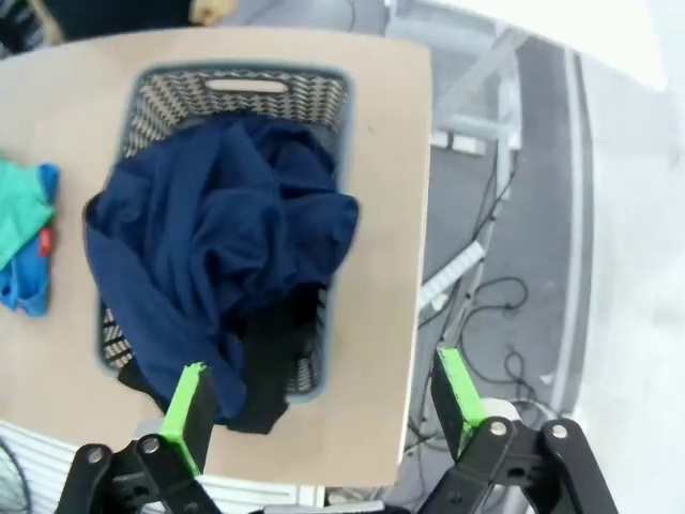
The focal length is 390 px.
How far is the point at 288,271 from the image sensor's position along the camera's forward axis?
0.284 metres

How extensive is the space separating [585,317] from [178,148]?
1565mm

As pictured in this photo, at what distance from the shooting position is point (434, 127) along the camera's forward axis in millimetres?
1263

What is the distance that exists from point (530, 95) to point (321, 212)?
1560 millimetres

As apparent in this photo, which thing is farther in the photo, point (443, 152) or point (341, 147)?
point (443, 152)

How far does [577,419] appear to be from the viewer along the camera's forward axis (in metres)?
1.291

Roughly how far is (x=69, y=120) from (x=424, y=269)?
117.8 cm

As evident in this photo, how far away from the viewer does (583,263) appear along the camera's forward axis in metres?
1.379

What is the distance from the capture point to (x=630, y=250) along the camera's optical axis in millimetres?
1135

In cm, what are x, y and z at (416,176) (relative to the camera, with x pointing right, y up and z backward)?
(9.2, 11.3, -46.5)

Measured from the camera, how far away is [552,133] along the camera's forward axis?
4.664ft

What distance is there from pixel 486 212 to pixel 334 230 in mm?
1243

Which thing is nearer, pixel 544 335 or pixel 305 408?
pixel 305 408

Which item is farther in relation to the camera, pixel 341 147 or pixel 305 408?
pixel 305 408

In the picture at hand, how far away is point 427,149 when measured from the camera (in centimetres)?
46.7

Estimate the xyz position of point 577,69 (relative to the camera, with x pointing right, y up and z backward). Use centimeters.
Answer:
(109.0, 92.2, -140.8)

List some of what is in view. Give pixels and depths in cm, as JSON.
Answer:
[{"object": "black garment", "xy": [268, 369], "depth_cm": 31.6}, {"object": "navy trousers", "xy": [214, 245], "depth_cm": 25.8}]

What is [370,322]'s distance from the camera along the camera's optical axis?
457 millimetres
